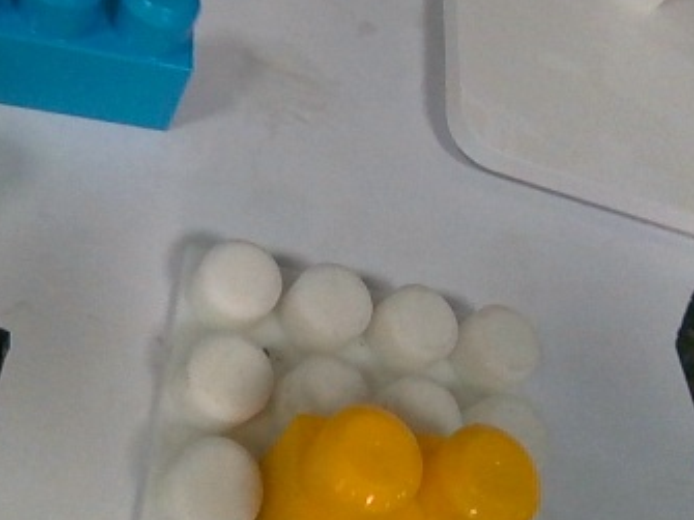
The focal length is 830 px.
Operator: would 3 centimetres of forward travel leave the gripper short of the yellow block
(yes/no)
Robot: yes
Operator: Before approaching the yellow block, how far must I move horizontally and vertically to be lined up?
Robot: To face the yellow block head-on, the hand should translate 1.8 centimetres to the right and 9.6 centimetres down.
